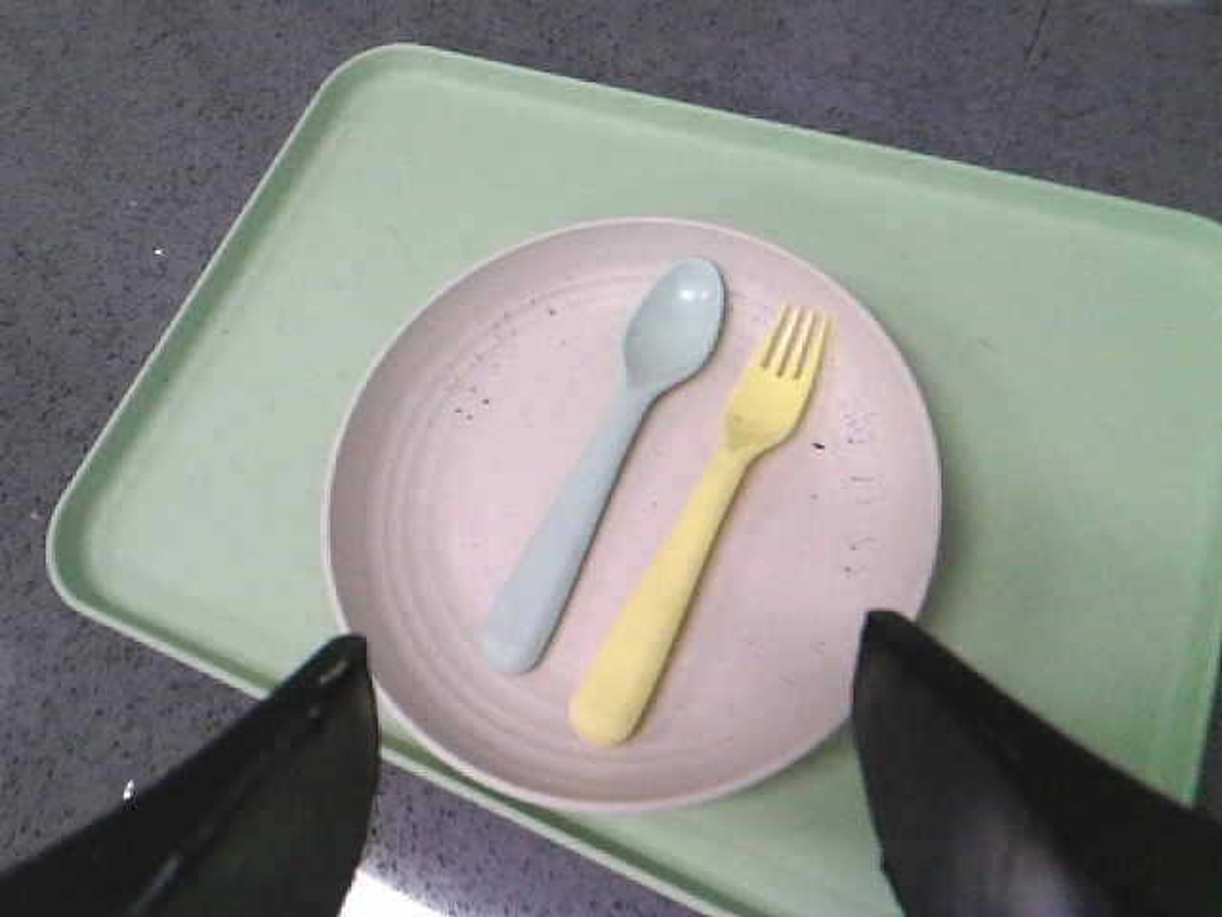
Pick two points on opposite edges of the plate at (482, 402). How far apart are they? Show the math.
Actual span ≈ 20.0 cm
Edge pixels: (456, 766), (800, 259)
Apparent span = √((800 - 456)² + (766 - 259)²) = 613 px
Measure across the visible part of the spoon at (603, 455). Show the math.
Actual span ≈ 16.2 cm
Edge pixels: (488, 661), (711, 264)
Apparent span = √((711 - 488)² + (661 - 264)²) = 455 px
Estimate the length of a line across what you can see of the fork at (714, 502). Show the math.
Actual span ≈ 16.4 cm
Edge pixels: (589, 742), (814, 312)
Apparent span = √((814 - 589)² + (742 - 312)²) = 485 px
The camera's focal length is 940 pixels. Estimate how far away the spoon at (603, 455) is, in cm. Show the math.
Distance = focal length × actual span / apparent span = 940 × 16.2 / 455 = 33.5 cm
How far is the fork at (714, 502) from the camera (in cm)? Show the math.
Distance = focal length × actual span / apparent span = 940 × 16.4 / 485 = 31.8 cm
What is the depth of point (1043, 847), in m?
0.069
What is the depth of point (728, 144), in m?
0.385
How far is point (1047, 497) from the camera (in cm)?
30.5
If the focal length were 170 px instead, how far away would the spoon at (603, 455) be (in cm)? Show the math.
Distance = focal length × actual span / apparent span = 170 × 16.2 / 455 = 6.1 cm
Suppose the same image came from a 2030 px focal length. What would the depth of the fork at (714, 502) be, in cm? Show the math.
Distance = focal length × actual span / apparent span = 2030 × 16.4 / 485 = 68.6 cm
